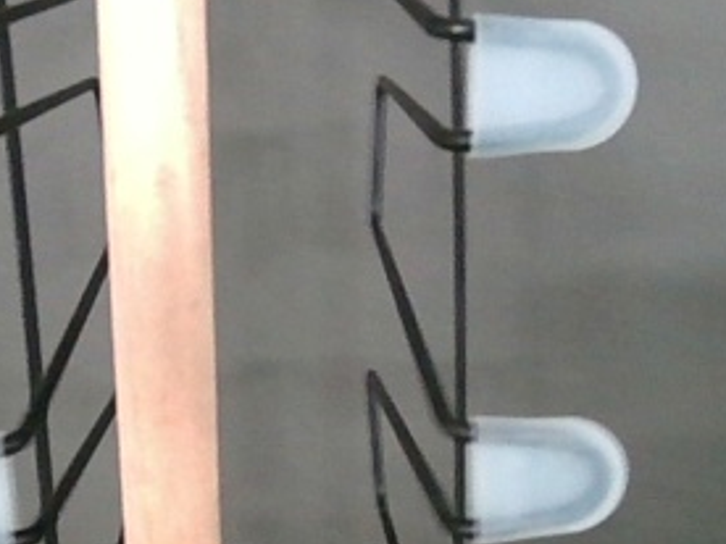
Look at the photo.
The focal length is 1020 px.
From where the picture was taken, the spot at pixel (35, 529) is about 0.159 m away.
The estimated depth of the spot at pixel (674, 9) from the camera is 0.373 m.
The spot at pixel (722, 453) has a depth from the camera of 0.418 m.
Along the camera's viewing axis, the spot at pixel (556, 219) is 0.390 m out.
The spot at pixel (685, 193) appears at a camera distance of 0.391 m.
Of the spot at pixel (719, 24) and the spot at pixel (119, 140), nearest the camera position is the spot at pixel (119, 140).
